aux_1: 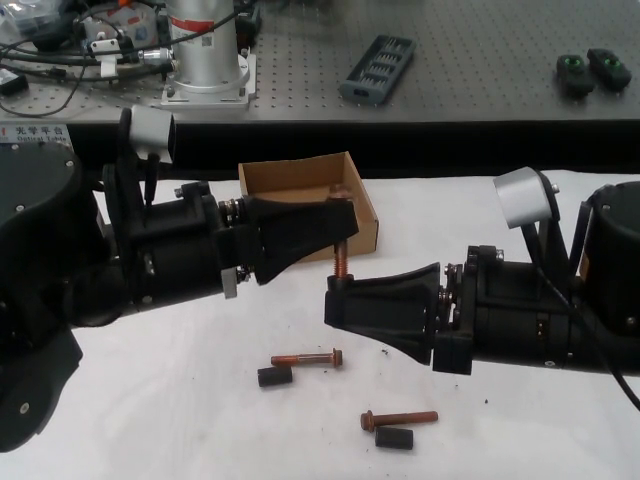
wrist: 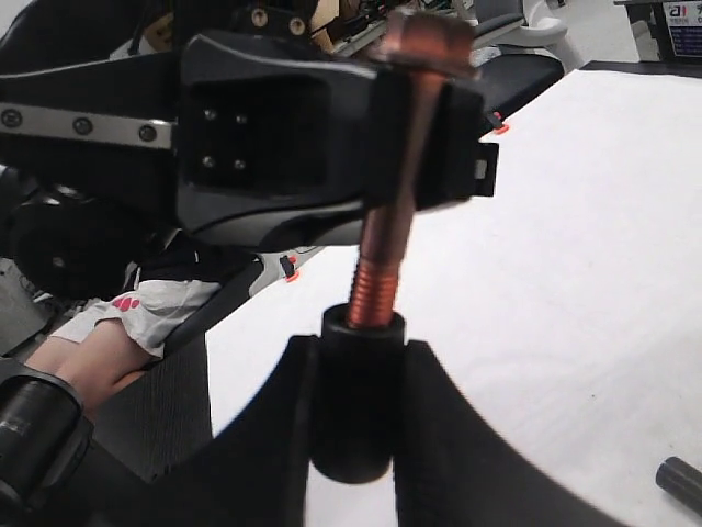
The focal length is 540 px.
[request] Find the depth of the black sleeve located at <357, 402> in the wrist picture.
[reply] ~4.2 inches
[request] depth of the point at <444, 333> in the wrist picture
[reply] ~17.6 inches
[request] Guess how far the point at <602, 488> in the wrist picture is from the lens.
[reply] ~11.3 inches
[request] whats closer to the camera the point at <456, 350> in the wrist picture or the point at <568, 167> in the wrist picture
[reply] the point at <456, 350> in the wrist picture
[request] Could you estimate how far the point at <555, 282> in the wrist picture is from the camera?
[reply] ~16.7 inches
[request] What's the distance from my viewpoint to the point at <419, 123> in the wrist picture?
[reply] ~3.6 inches
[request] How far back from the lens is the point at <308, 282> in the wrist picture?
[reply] ~25.4 inches
